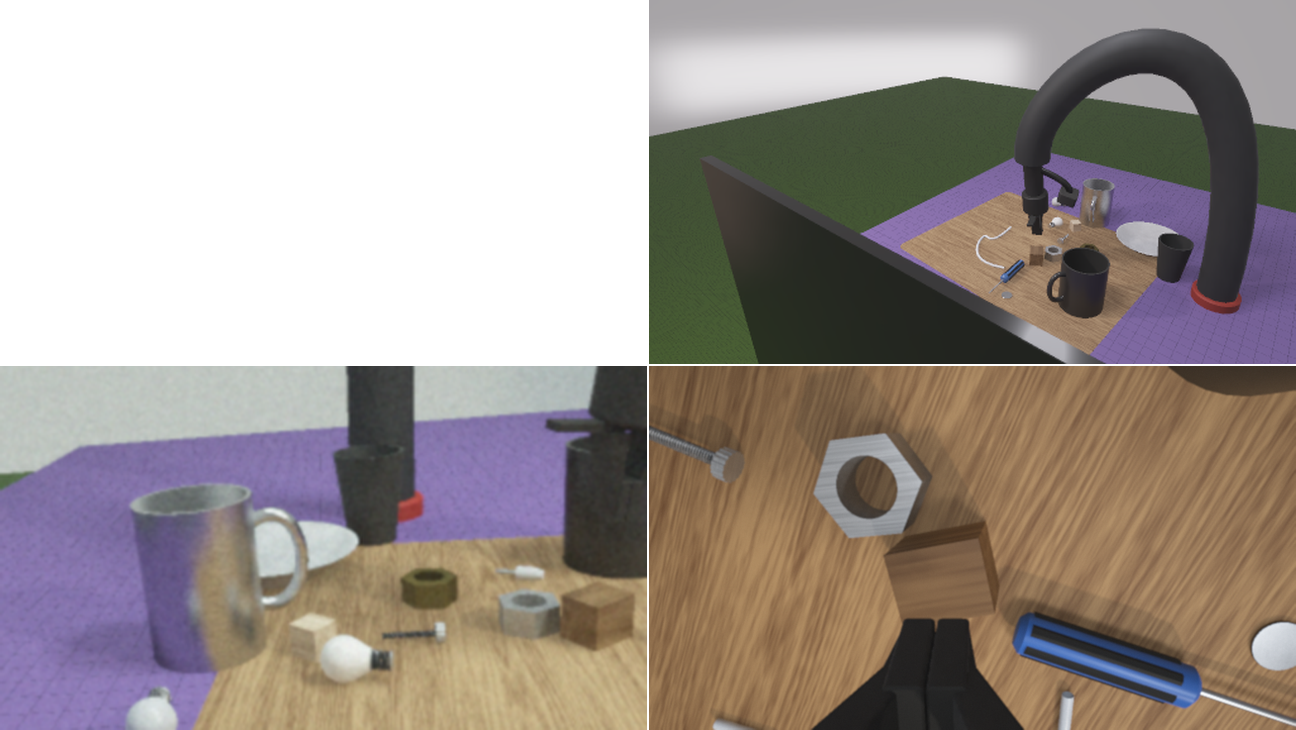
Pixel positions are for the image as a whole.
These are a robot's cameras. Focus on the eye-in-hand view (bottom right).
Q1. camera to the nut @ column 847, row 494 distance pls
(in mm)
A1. about 179 mm

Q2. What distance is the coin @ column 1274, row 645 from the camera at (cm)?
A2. about 18.4 cm

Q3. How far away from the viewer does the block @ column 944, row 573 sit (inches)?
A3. about 6.4 in

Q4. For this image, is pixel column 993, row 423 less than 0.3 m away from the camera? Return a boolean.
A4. true

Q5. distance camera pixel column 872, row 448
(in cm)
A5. about 16.4 cm

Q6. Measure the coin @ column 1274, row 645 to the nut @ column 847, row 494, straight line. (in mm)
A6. about 192 mm

